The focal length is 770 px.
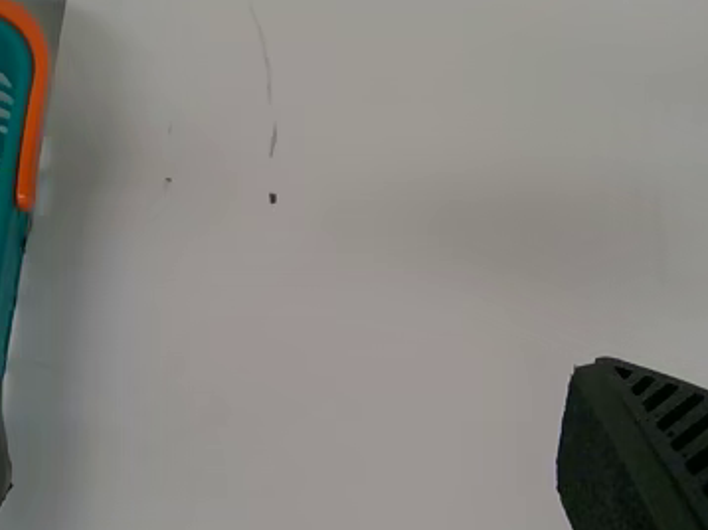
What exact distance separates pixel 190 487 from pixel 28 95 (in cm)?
20.3

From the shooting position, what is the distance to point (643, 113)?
49.3 cm

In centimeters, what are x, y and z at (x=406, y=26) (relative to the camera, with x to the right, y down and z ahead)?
(3.2, -14.7, 48.9)

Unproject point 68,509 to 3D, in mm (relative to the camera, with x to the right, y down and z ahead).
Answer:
(-138, 117, 360)

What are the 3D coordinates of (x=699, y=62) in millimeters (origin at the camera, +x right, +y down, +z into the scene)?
(224, -131, 514)

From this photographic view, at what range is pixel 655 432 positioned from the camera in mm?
93

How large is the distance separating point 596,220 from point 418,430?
0.551 ft

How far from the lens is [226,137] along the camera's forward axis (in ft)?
1.457

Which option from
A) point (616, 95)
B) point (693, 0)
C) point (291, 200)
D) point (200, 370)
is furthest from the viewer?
point (693, 0)

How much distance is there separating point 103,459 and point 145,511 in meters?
0.033

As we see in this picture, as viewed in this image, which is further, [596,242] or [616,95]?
[616,95]

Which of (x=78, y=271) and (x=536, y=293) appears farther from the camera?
(x=536, y=293)

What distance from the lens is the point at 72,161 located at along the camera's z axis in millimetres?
426

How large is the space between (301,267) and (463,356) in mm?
100

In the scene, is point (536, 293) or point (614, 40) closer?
point (536, 293)

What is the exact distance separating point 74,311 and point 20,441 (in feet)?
0.232

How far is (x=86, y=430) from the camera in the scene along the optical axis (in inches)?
14.76

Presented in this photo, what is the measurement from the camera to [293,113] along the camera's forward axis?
0.456 meters

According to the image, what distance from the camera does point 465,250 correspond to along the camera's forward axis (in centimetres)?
44.0

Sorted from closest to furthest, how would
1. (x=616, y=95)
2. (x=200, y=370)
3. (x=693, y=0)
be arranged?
1. (x=200, y=370)
2. (x=616, y=95)
3. (x=693, y=0)

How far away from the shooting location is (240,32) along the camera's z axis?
470 millimetres

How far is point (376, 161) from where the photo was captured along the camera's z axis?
452mm

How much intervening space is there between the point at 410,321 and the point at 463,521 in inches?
4.25
